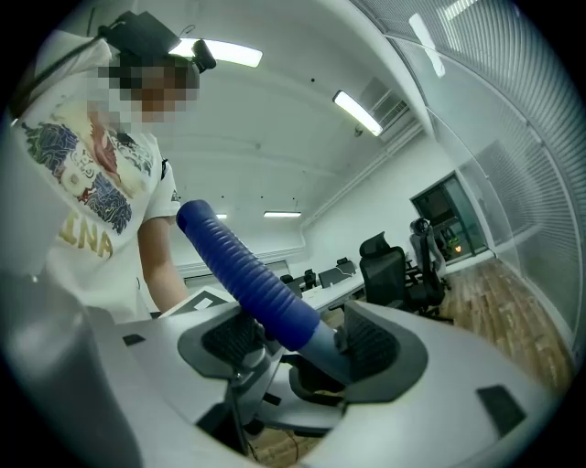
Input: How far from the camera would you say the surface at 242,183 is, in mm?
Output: 3212
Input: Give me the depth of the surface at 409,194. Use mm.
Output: 2575
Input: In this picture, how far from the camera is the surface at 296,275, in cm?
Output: 530.0
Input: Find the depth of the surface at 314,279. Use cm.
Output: 457.6
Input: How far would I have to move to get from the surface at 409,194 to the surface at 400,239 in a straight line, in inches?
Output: 42.2
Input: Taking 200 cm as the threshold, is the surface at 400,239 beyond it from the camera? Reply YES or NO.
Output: YES
